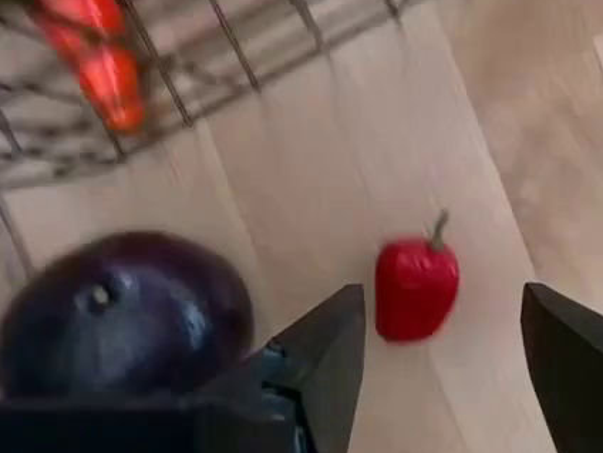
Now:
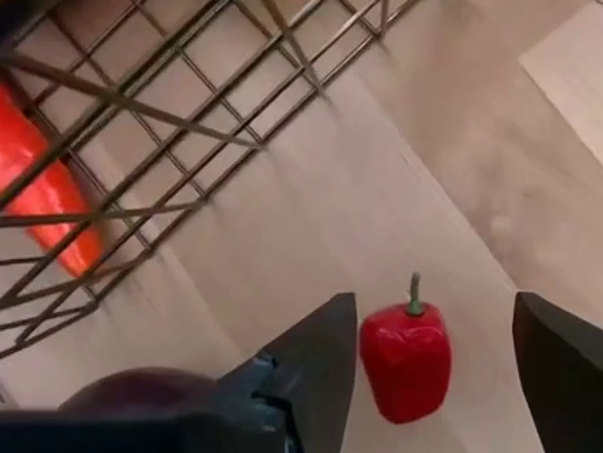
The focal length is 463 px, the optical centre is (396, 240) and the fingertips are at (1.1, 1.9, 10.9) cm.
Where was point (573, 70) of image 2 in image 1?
out of view
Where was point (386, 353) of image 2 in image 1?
[399, 279]
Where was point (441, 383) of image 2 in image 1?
[441, 315]
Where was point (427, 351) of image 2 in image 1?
[438, 286]
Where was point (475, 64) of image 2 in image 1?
[551, 29]
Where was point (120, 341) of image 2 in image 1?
[136, 201]
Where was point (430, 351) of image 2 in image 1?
[440, 286]
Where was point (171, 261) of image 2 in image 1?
[205, 137]
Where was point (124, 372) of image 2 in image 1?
[140, 233]
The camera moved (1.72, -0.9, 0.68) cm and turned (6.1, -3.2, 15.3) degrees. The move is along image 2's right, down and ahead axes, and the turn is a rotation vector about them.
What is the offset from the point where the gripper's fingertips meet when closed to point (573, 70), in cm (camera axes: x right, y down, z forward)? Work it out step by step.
In image 1: out of view, so can't triangulate
Estimated depth ≈ 16.0 cm
Right of the camera = (x - centre x) * depth / focal length = (573 - 396) * 16.0 / 463 = 6.1 cm
Down from the camera = (y - centre y) * depth / focal length = (70 - 240) * 16.0 / 463 = -5.9 cm
Offset = (right, down, depth) - fingertips = (6.1, -5.9, 16.0) - (1.1, 1.9, 10.9) = (5.0, -7.8, 5.1) cm
If I closed now, would that point be between the fingertips? no
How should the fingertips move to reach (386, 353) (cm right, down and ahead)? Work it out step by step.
In image 1: (399, 279)
Lens distortion: small
With the camera's turn undone = (399, 279) rotated by (-6.1, 3.2, -15.3) degrees = (442, 323)
Shift in x = 442 - 386 = 56 px
Pixels from centre = 442 - 396 = 46 px
Depth = (focal length * move right - pixels from centre * move ahead) / shift = (463 * 1.72 - 46 * 0.68) / 56 = (796.36 - 31.28) / 56 = 765.08 / 56 = 13.7 cm
Right of the camera = (x - centre x) * depth / focal length = (386 - 396) * 13.7 / 463 = -0.3 cm
Down from the camera = (y - centre y) * depth / focal length = (353 - 240) * 13.7 / 463 = 3.3 cm
Offset = (right, down, depth) - fingertips = (-0.3, 3.3, 13.7) - (1.1, 1.9, 10.9) = (-1.4, 1.4, 2.8) cm
If I closed now, would that point be between the fingertips? no
